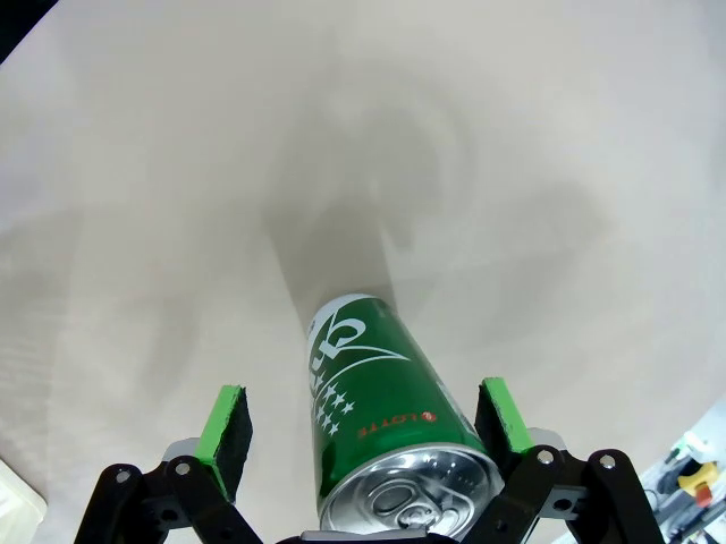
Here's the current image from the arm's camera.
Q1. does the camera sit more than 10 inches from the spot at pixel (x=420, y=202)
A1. no

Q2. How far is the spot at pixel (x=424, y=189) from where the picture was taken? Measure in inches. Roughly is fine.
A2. 8 inches

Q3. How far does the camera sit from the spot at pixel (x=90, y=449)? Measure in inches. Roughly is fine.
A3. 9 inches

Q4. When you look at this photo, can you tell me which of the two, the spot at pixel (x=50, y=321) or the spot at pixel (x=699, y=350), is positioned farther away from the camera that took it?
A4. the spot at pixel (x=699, y=350)

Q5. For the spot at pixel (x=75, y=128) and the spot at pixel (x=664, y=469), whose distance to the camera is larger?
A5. the spot at pixel (x=664, y=469)

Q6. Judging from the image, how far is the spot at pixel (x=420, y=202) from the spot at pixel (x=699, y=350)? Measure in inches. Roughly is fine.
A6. 12 inches

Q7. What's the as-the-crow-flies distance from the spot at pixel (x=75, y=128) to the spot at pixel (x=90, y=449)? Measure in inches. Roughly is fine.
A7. 8 inches

